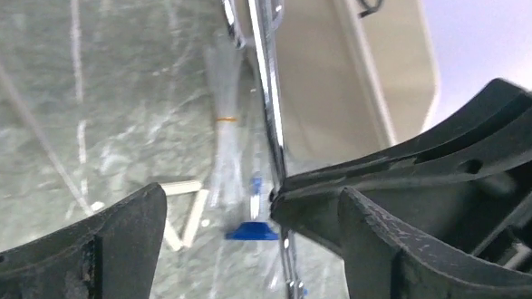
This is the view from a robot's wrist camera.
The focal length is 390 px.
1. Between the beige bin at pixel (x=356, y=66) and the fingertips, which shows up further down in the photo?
the fingertips
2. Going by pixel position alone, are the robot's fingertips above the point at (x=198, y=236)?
yes
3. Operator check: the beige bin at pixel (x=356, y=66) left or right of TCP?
right
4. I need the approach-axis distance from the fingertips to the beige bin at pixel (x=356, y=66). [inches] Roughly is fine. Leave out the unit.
8
